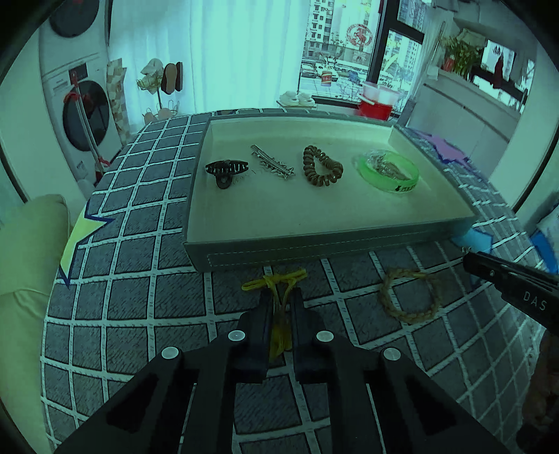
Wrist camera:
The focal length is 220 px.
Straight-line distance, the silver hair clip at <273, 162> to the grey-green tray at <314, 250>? Straight line: 117 millimeters.
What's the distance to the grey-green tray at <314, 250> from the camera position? Somewhere near 145 millimeters.
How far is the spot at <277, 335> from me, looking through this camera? 115 millimeters, roughly.
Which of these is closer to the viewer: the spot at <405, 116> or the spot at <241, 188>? The spot at <241, 188> is closer.
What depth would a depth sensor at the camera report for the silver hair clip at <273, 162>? Looks like 216 millimeters.
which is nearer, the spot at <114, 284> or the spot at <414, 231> The spot at <114, 284> sits closer.
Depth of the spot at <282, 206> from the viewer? About 186 millimeters from the camera.
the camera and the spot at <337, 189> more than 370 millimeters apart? No
